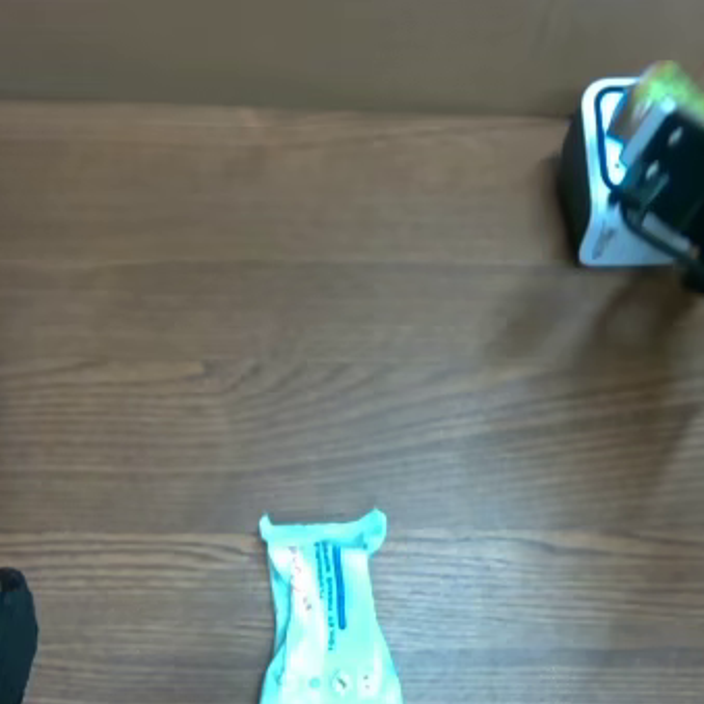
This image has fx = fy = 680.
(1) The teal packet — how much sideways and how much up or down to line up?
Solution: left 26 millimeters and down 250 millimeters
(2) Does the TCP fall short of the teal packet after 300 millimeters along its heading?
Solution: no
